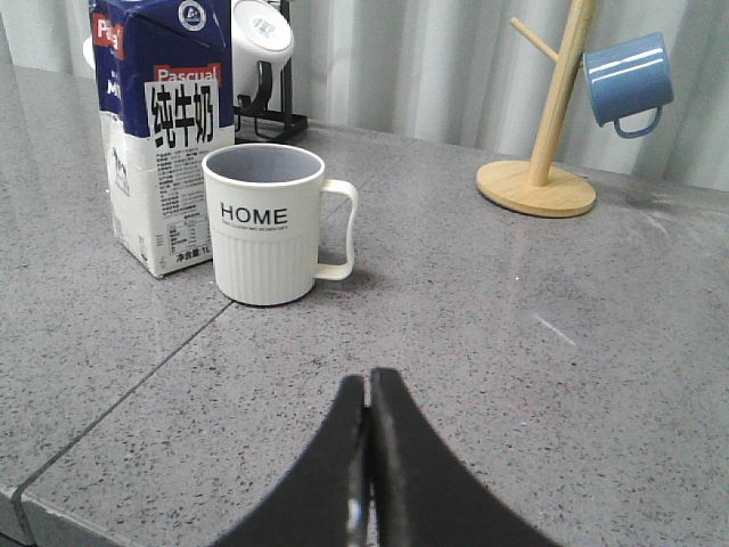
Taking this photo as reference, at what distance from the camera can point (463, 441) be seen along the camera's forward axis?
0.307m

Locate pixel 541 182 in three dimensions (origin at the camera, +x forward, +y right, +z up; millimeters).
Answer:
(607, 195, 84)

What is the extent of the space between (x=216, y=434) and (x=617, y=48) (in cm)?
47.2

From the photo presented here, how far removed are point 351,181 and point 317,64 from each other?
0.966 feet

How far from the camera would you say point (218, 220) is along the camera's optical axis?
37.4 cm

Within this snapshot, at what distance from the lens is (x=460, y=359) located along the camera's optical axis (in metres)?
0.367

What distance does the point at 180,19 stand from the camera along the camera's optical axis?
35.0 centimetres

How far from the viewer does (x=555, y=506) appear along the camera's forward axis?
0.906ft

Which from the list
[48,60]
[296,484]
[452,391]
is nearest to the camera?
[296,484]

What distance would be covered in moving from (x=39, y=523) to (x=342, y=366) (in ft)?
0.571

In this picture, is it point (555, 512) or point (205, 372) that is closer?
point (555, 512)

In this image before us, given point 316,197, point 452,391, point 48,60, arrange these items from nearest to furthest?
1. point 452,391
2. point 316,197
3. point 48,60

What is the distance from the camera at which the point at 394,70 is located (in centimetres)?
80.5

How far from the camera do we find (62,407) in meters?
0.311

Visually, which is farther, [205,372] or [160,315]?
[160,315]

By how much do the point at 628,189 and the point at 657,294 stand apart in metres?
0.235

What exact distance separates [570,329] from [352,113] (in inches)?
20.51

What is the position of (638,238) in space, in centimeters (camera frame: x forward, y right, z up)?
(54.1, 26.6, 2.1)

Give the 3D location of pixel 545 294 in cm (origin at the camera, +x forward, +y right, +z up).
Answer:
(44.3, 14.5, -2.7)

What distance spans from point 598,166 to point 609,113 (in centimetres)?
24.7

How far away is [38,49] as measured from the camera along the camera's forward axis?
3.171ft

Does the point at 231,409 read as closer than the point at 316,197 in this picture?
Yes

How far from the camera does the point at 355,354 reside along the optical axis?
0.364 meters
